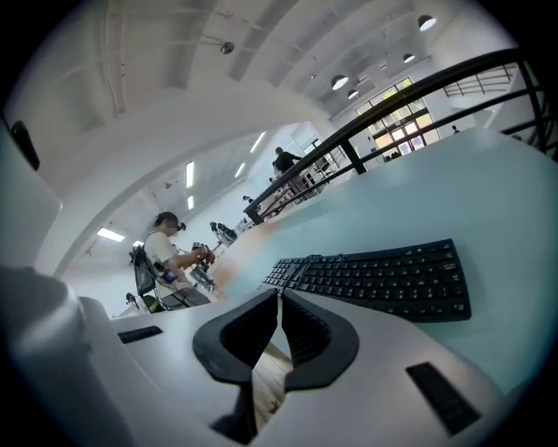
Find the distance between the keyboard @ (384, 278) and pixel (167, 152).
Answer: Approximately 2.28 m.
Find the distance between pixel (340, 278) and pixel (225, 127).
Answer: Approximately 2.69 m.
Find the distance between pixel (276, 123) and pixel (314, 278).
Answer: Approximately 3.66 m.
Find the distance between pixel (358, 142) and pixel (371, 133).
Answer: Approximately 0.84 m.
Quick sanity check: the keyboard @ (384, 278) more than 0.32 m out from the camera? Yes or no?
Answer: No.
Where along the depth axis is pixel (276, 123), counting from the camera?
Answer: Close to 2.80 m.
